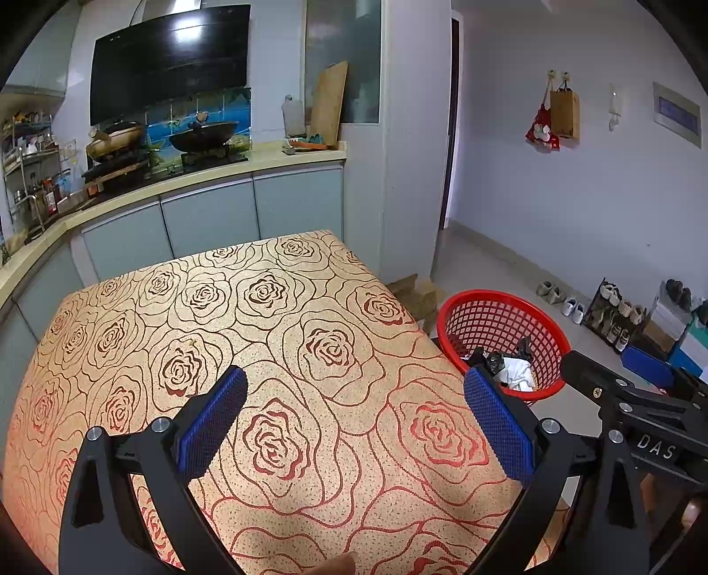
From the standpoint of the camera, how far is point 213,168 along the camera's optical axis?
0.826 metres

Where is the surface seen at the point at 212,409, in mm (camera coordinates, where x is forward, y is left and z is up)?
(73, 45, -37)

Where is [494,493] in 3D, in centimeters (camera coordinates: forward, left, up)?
(15.5, -11.4, -16.2)

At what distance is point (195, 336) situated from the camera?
297 millimetres

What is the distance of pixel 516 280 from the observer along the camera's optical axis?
170.7cm

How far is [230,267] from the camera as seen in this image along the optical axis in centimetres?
43.7

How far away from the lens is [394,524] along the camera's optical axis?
0.472 feet

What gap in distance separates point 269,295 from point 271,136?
133.2cm

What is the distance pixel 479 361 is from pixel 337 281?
0.227 m

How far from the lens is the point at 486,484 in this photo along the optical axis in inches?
6.40

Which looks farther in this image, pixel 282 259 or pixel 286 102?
pixel 286 102

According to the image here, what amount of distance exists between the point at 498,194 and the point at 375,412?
217.1 cm

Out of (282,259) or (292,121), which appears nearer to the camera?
(282,259)

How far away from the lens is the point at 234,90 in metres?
1.042

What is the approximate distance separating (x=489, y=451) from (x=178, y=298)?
0.444m

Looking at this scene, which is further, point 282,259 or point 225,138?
point 225,138

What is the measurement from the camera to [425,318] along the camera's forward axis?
3.835 ft

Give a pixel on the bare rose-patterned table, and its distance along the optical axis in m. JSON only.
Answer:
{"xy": [248, 317], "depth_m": 0.331}
